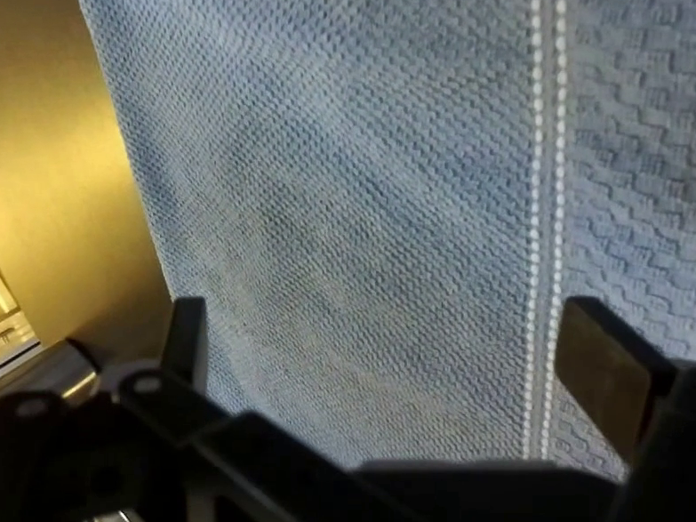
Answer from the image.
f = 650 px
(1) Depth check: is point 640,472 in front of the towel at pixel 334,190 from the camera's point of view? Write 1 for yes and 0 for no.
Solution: 1
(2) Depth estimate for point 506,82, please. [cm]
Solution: about 23.2cm
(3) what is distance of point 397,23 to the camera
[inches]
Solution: about 9.7in
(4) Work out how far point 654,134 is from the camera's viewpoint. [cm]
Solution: about 21.0cm
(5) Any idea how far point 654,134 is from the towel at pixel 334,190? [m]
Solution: about 0.142m
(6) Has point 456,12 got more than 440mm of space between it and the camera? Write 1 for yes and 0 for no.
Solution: 0
